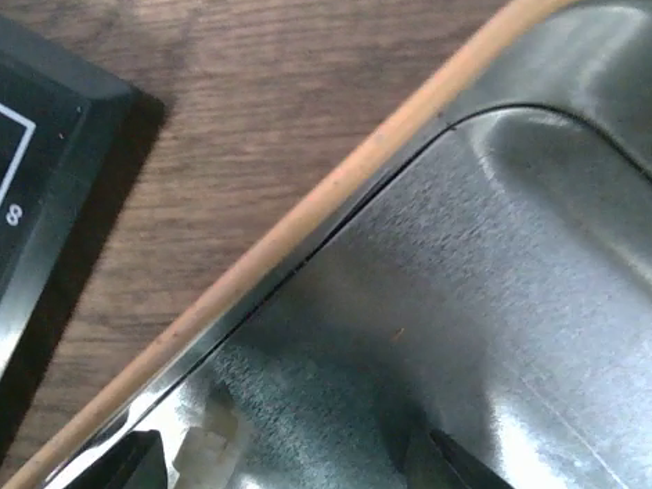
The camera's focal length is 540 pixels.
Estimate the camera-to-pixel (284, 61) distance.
0.104 m

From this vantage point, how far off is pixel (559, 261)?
0.099 m

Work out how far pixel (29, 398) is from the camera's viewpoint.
0.110 m

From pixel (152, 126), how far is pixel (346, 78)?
0.038 m

